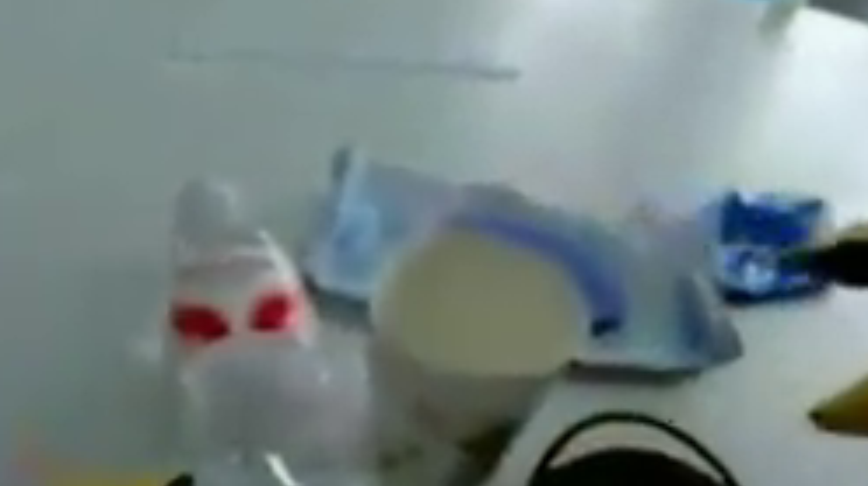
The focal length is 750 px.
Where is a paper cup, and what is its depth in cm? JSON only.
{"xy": [481, 319], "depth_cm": 23.2}
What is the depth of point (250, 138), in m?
0.430
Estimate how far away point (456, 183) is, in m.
0.456
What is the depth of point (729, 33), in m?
1.075
